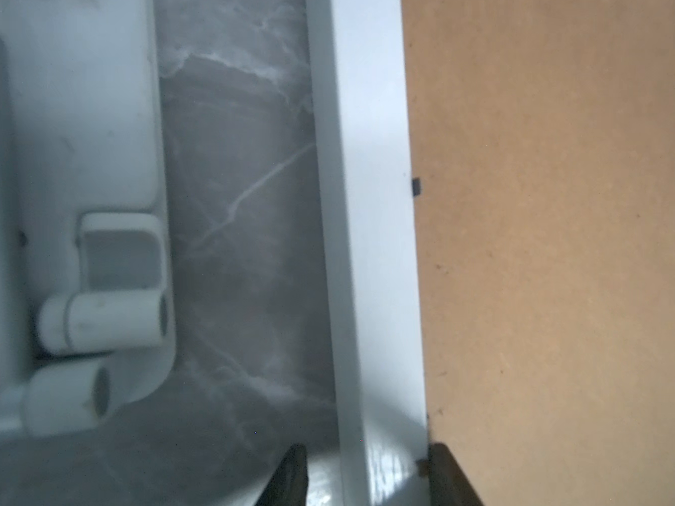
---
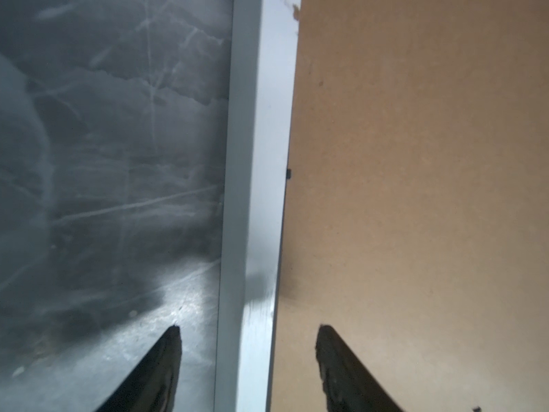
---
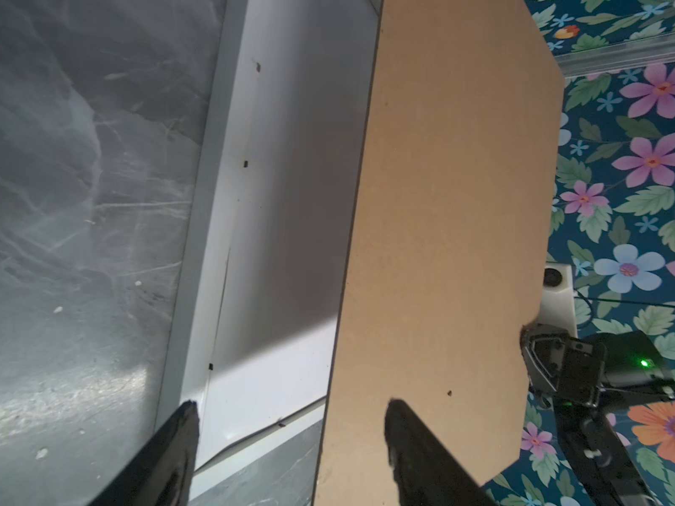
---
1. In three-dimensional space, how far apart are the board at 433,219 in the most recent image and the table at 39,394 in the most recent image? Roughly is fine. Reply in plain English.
The distance is about 24 cm.
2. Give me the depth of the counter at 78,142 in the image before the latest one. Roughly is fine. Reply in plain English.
Estimated at 8 cm.
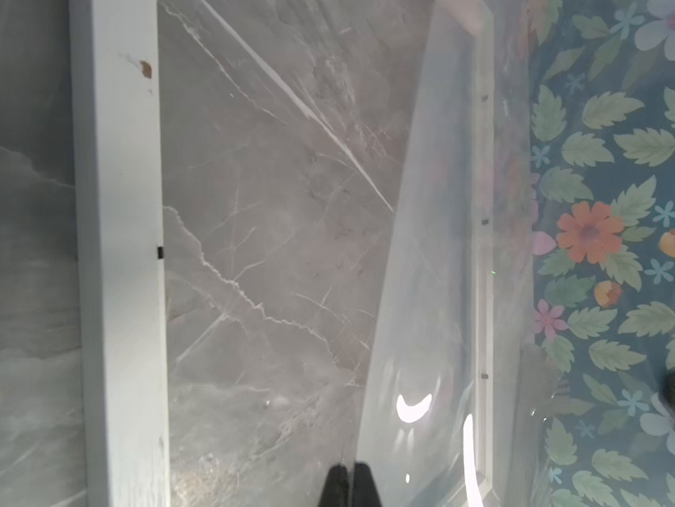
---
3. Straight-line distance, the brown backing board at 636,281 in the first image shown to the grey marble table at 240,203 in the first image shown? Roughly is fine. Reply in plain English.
15 cm or so.
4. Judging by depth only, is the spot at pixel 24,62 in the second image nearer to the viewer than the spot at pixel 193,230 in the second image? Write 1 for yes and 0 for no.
1
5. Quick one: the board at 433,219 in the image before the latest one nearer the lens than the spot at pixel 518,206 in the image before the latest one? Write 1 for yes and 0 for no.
1
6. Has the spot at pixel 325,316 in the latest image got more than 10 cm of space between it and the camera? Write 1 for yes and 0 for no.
1
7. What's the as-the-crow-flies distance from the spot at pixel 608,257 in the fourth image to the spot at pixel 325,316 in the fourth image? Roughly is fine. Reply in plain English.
approx 39 cm
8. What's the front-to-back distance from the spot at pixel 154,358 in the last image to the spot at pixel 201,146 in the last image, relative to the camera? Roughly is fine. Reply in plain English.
The spot at pixel 201,146 in the last image is 4 cm farther back.
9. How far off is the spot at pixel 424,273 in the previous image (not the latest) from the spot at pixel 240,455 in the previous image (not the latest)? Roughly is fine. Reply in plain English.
Approximately 21 cm.
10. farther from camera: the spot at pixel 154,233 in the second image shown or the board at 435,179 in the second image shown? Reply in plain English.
The board at 435,179 in the second image shown is more distant.
